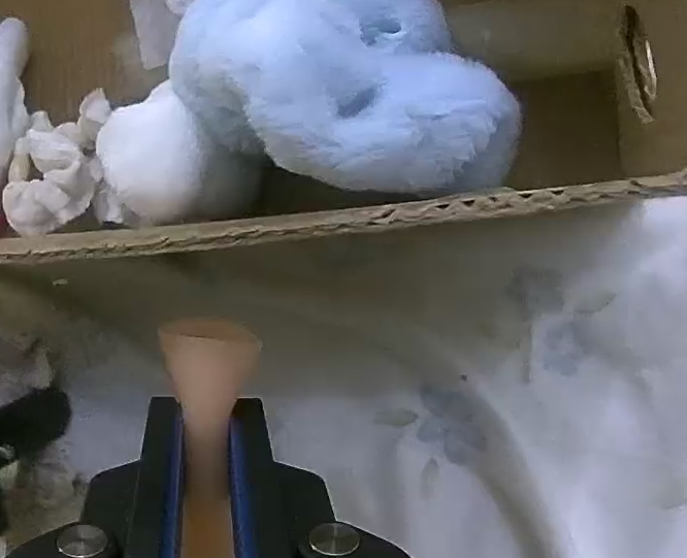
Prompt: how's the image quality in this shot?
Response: a bit soft and grainy

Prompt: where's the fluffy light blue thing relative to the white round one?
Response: The fluffy light blue thing is next to the white round one, on its right.

Prompt: Which has the larger distance to the camera, the spot located at <208, 369> or the spot at pixel <374, 402>?
Response: The spot at pixel <374, 402>

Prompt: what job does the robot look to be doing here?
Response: moving a held item near a box

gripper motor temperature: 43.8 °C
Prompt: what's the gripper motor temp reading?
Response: 43.8 °C

Prompt: Say whether the spot at pixel <228, 209> is located less than 82 mm from the camera that shot this. True or false?
Response: False

